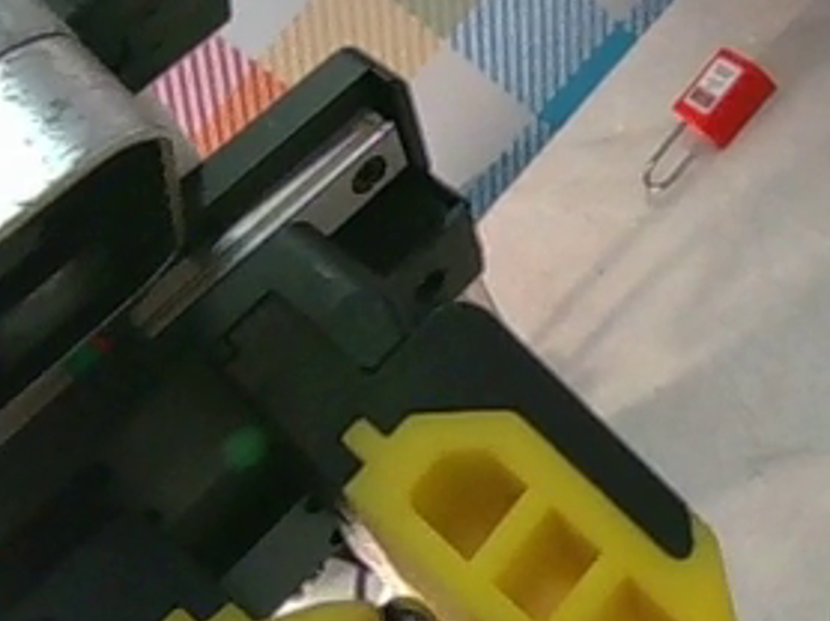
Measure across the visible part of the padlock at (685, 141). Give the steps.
Physical span ≈ 9.4 cm
Opposite edges: (645, 189), (754, 62)
Apparent span = sqrt((754 - 645)^2 + (189 - 62)^2) = 167 px
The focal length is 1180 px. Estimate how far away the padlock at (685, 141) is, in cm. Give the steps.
Distance = focal length * physical span / apparent span = 1180 * 9.4 / 167 = 66.4 cm
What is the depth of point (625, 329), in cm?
60.2
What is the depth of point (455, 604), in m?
0.124
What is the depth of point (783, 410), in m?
0.495
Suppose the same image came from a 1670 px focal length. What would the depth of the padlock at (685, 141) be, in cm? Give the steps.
Distance = focal length * physical span / apparent span = 1670 * 9.4 / 167 = 94.0 cm
